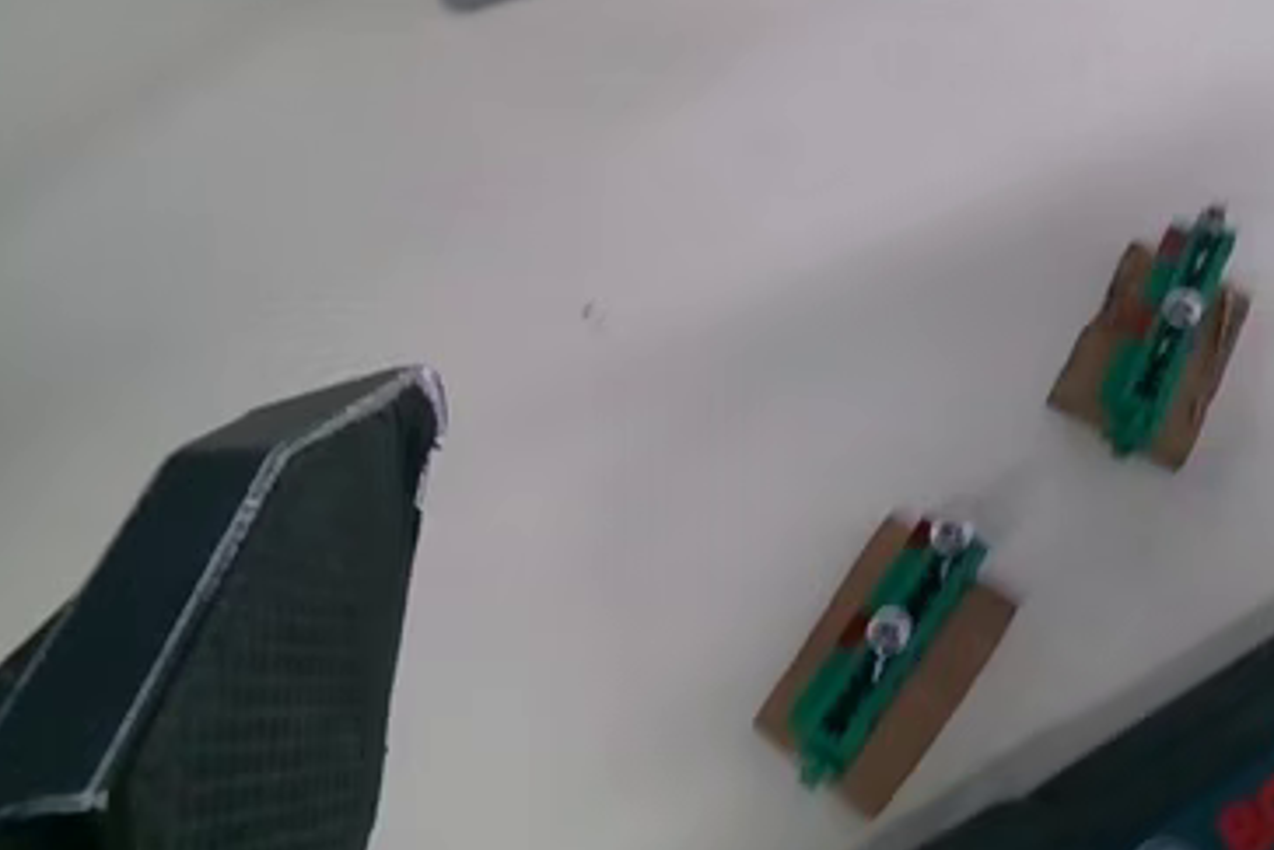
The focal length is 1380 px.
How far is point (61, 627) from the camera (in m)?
0.07
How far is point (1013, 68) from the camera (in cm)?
27.9
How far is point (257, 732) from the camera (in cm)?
7.1
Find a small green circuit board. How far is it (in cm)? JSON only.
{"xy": [922, 589], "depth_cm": 22.0}
